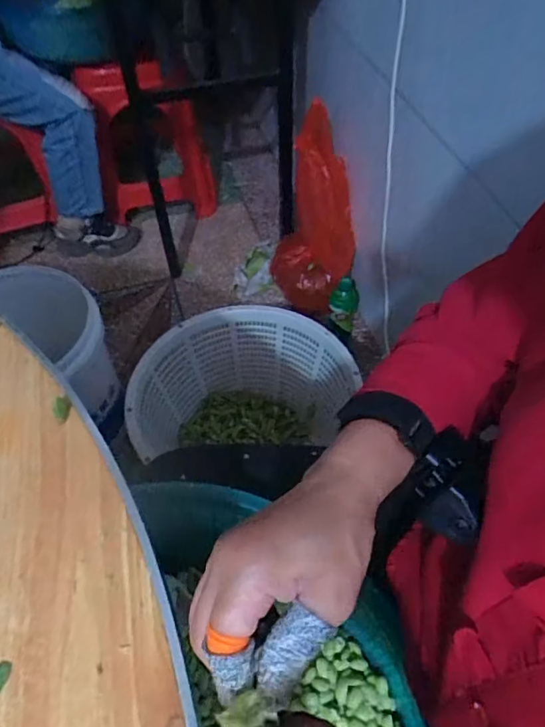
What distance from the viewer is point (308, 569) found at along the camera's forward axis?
231 millimetres

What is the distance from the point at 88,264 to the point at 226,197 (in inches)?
23.98

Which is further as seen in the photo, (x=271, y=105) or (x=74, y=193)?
(x=271, y=105)

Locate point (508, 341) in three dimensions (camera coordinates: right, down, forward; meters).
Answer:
(0.145, -0.013, 0.313)

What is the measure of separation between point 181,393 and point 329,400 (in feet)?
1.102

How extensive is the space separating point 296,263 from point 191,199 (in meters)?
0.538

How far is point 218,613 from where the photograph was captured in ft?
0.739

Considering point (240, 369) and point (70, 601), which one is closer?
point (70, 601)

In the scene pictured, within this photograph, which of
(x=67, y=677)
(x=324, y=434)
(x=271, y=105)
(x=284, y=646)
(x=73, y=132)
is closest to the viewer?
(x=284, y=646)

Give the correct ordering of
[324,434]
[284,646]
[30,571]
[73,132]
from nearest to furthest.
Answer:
[284,646] < [30,571] < [324,434] < [73,132]

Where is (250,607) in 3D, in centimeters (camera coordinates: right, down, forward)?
(-1.0, 10.7, 22.2)

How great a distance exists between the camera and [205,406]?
1216 mm

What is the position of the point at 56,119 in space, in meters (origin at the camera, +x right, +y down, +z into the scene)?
(-0.572, -0.644, 1.347)

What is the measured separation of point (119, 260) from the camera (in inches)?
69.87

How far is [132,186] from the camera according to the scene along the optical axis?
1.649 meters

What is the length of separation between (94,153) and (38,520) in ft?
4.683

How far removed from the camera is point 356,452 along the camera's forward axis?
27.9 cm

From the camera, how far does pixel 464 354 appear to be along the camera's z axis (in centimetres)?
32.2

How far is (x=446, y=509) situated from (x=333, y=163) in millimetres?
1121

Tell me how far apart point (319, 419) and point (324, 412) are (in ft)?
0.098

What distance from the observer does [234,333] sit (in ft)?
3.781

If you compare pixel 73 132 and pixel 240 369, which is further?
pixel 73 132

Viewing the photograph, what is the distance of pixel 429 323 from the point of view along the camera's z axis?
0.352 m
